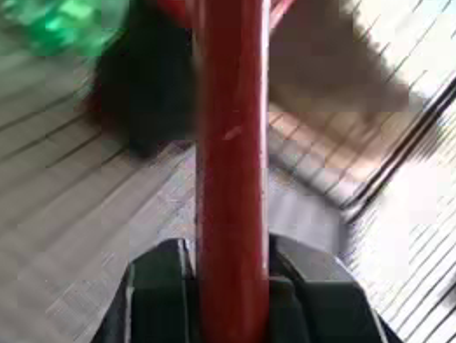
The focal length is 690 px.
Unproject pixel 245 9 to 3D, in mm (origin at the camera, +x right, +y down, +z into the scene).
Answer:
(2, -16, 71)

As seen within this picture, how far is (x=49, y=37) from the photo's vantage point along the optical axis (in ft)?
1.104

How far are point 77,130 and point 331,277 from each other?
26.7 cm

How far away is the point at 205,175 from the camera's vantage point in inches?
2.79

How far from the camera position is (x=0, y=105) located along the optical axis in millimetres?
307

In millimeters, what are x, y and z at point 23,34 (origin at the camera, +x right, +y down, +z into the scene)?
(-117, -79, 387)

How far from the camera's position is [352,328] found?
7.2cm

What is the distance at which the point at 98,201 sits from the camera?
292mm

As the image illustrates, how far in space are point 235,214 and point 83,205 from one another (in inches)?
8.69

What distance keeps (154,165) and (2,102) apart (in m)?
0.081

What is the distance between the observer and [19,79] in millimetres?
340

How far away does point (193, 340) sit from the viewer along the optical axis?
71 mm

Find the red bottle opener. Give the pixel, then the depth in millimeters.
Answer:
[231,39], 71 millimeters

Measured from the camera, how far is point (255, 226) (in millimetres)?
70
